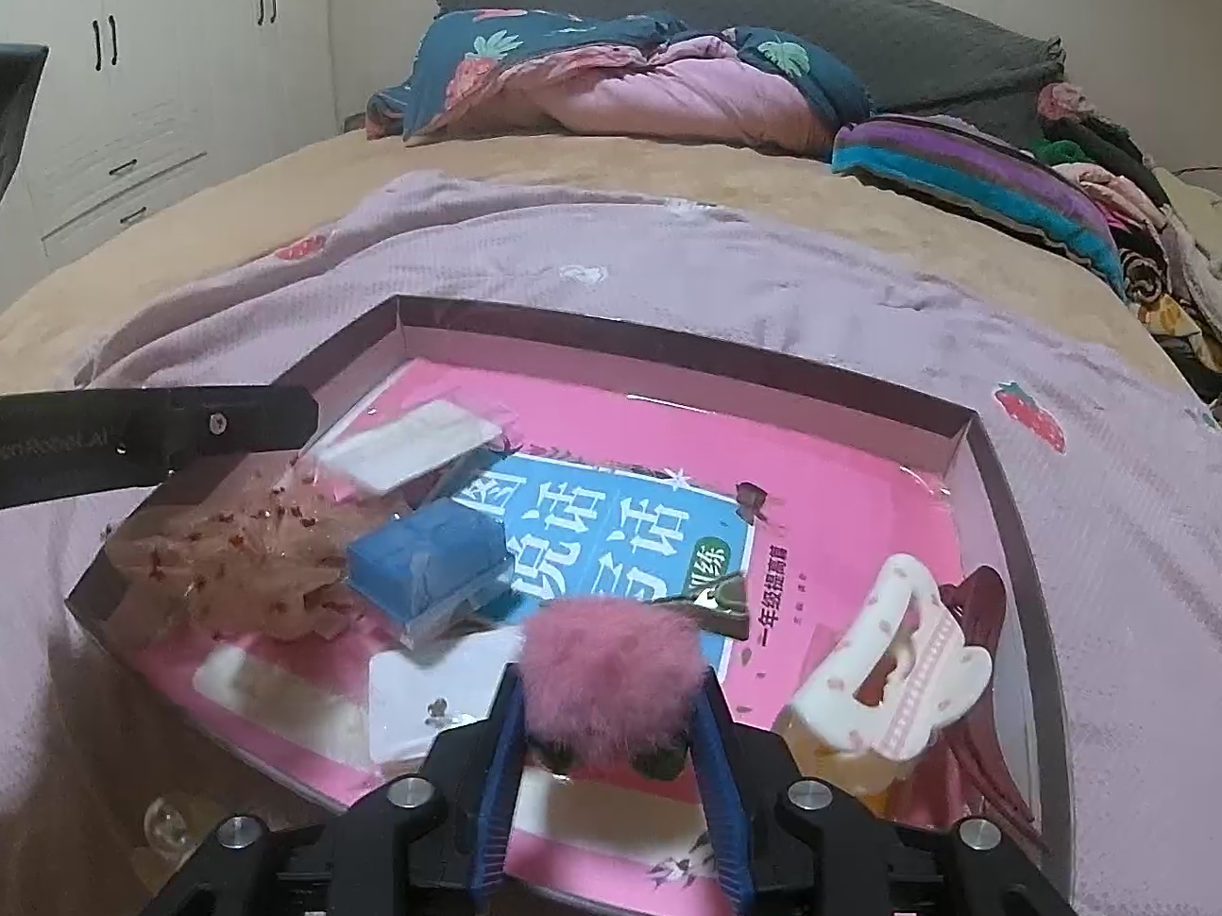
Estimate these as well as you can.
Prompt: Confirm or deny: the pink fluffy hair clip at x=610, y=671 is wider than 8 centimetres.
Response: no

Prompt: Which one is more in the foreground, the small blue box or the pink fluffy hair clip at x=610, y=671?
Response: The pink fluffy hair clip is nearer the lens.

